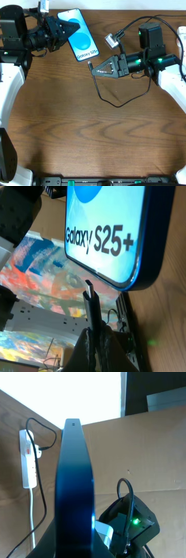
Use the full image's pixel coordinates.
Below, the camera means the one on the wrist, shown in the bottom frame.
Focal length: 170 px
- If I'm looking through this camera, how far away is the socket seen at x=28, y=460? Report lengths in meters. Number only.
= 0.553
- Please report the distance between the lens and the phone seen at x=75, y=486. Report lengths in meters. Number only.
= 0.059
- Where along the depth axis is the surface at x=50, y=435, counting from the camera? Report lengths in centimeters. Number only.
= 85.3
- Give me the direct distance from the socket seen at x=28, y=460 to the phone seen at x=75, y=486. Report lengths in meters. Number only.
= 0.540
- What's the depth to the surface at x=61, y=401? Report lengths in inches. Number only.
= 25.5
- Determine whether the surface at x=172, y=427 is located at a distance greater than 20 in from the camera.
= yep
